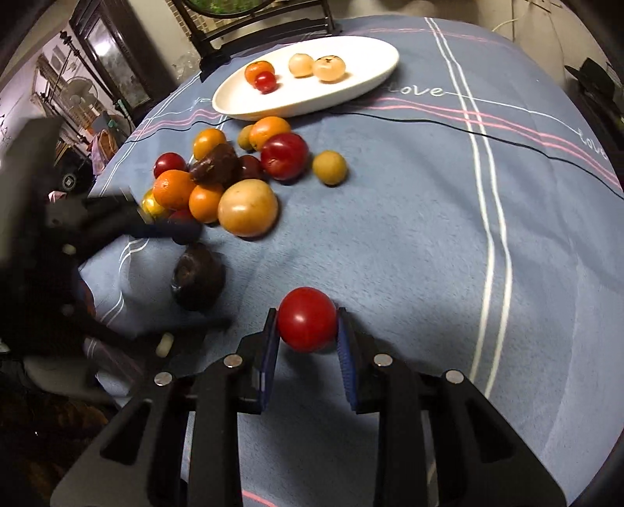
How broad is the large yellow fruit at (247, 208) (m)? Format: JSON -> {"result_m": 0.045}
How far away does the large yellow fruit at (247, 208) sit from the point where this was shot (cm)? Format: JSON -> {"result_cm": 15.5}
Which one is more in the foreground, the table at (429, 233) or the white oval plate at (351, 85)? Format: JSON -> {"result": "table"}
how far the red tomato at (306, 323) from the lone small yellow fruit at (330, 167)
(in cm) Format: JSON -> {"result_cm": 11.3}
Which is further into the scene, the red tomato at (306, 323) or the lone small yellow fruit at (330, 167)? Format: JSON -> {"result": "lone small yellow fruit"}
